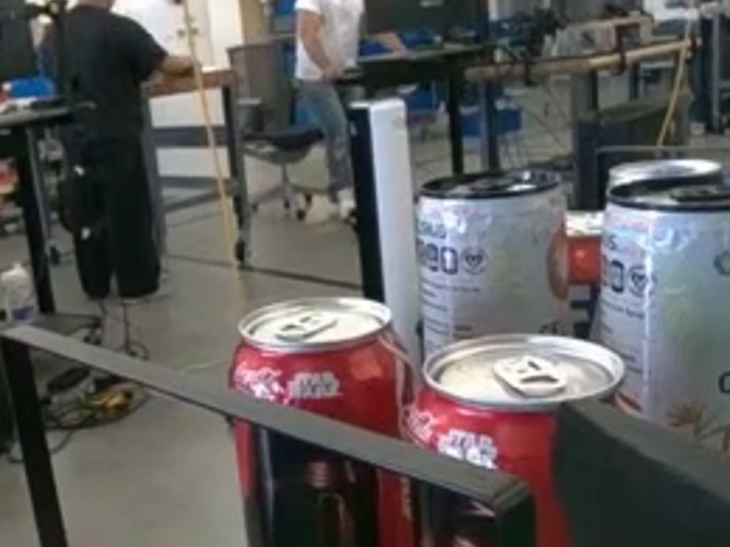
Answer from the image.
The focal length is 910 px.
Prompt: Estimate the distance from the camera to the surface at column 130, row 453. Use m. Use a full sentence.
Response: The distance between the lens and the surface at column 130, row 453 is 2.45 m.

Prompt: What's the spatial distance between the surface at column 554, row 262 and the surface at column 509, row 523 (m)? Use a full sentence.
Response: The surface at column 509, row 523 lies at a distance from the surface at column 554, row 262 of about 0.20 m.

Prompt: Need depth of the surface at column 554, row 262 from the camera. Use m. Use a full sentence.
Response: The z-distance from the camera to the surface at column 554, row 262 is 0.37 m.

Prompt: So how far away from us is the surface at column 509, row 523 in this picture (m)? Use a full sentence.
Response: Judging by eye, the surface at column 509, row 523 is 0.18 m from the camera.

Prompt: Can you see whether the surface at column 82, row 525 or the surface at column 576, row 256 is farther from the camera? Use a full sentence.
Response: Between the surface at column 82, row 525 and the surface at column 576, row 256, the more distant from the lens is the surface at column 82, row 525.

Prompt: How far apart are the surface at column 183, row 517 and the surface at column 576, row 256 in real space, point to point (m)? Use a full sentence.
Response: In the real scene, the surface at column 183, row 517 and the surface at column 576, row 256 are separated by 1.85 m, point to point.

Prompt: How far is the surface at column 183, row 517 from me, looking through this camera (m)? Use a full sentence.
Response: The depth at the surface at column 183, row 517 is 2.10 m.

